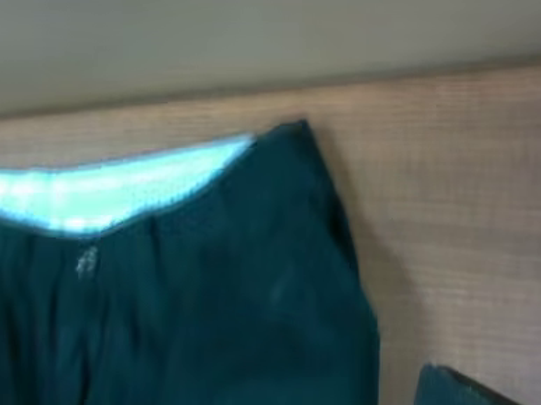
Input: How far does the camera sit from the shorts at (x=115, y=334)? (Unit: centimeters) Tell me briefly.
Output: 29.9 cm.
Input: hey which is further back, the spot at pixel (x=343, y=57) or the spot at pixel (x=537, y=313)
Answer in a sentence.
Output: My answer is the spot at pixel (x=343, y=57).
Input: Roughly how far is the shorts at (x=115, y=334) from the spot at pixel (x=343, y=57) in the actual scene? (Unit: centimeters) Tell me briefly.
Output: approx 23.8 cm
